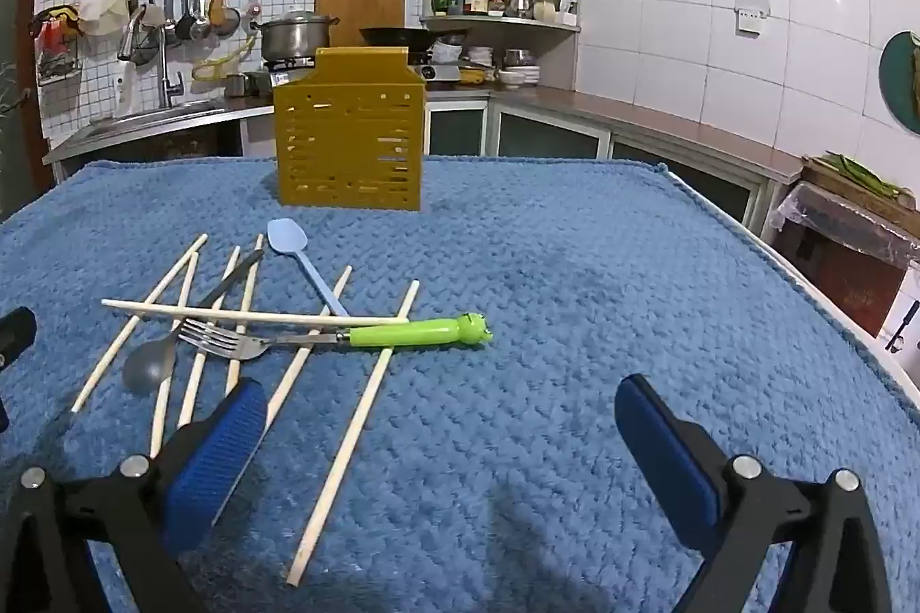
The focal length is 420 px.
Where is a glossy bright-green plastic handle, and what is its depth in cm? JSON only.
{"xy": [469, 328], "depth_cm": 24.2}
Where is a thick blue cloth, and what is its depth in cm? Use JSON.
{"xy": [500, 547], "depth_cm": 13.8}
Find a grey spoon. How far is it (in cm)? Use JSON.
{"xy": [150, 362], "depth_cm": 19.9}
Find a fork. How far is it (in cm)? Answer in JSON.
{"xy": [207, 337], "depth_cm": 23.1}
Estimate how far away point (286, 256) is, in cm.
33.4
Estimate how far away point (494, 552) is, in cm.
13.6
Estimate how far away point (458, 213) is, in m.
0.433
